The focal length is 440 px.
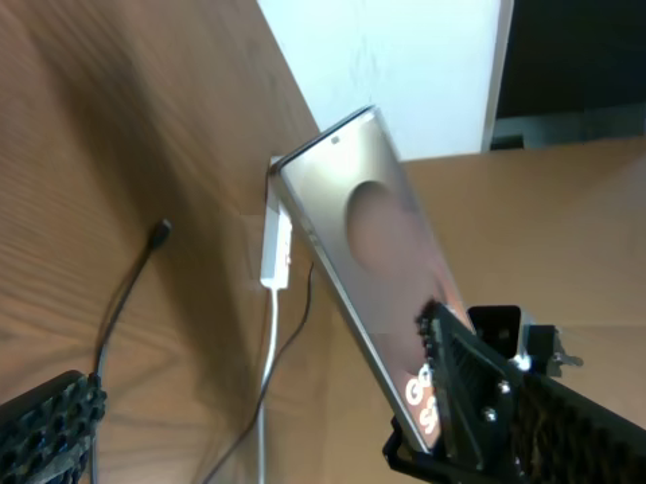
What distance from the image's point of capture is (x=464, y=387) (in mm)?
231

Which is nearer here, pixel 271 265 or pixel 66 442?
pixel 66 442

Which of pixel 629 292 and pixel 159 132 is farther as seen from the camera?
pixel 629 292

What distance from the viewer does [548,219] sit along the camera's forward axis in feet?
3.146

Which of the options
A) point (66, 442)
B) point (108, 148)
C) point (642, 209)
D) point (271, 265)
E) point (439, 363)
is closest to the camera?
point (66, 442)

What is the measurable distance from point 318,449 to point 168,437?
0.544 meters

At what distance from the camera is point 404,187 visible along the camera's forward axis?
0.232 m

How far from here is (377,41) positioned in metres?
0.722

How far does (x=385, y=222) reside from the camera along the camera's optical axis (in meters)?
0.222

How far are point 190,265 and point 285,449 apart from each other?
1.340ft

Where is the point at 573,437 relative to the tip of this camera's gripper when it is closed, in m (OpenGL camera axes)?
(0.049, -0.001, 0.017)

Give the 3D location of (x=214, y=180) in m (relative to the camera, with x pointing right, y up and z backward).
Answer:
(-0.128, 0.072, -0.510)

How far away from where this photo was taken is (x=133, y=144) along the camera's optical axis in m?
0.375

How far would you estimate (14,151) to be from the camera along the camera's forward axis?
10.45 inches

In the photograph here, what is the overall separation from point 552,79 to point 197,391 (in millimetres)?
910

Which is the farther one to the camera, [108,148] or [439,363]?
[108,148]

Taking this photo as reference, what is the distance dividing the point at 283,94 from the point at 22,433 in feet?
2.429

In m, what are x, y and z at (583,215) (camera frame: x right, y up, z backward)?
(0.552, 0.056, -0.942)

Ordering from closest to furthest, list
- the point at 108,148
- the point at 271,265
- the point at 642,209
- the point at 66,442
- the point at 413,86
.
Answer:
1. the point at 66,442
2. the point at 108,148
3. the point at 271,265
4. the point at 413,86
5. the point at 642,209

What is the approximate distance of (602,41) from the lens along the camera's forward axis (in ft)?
2.700

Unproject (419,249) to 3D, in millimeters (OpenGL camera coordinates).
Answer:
(51, -4, -235)

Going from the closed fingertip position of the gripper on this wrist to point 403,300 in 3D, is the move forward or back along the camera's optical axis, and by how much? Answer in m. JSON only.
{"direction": "forward", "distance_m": 0.127}

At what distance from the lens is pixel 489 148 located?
1.052 m

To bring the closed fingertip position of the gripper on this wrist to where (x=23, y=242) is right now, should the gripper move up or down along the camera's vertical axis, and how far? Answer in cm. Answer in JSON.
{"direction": "up", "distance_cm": 3.4}

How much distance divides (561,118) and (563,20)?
327mm

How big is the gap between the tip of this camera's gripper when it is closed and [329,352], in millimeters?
919

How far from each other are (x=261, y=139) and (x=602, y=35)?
66.3 cm
